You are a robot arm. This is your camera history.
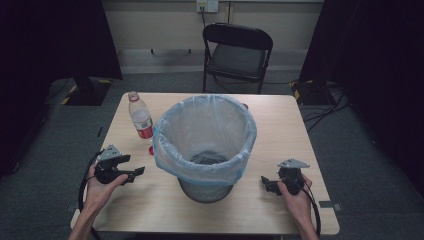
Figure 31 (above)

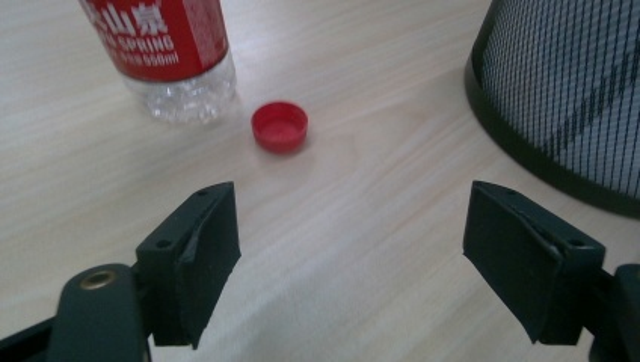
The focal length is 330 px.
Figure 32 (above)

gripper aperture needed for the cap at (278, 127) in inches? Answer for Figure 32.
1.3in
